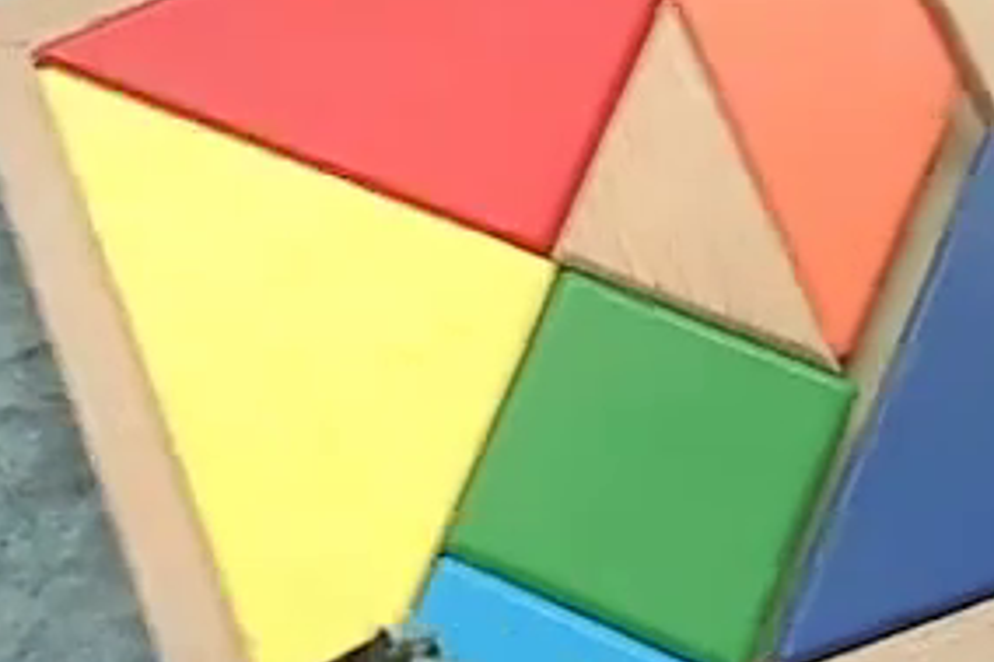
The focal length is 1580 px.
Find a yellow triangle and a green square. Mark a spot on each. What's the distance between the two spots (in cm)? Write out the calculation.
Yellow triangle: pixel (285, 352), depth ≈ 18.0 cm
Green square: pixel (659, 467), depth ≈ 17.2 cm
Offset across the image ≈ 4.4 cm
Depth offset = 18.0 - 17.2 = 0.8 cm
Distance = √(offset across the image² + depth offset²) = √(4.4² + 0.8²) = 4.5 cm
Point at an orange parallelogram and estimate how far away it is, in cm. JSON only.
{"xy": [810, 36], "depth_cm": 18.0}
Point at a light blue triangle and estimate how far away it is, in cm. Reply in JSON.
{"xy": [558, 653], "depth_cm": 17.0}
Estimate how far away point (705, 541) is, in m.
0.170
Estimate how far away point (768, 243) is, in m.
0.178
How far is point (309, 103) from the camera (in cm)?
18.6
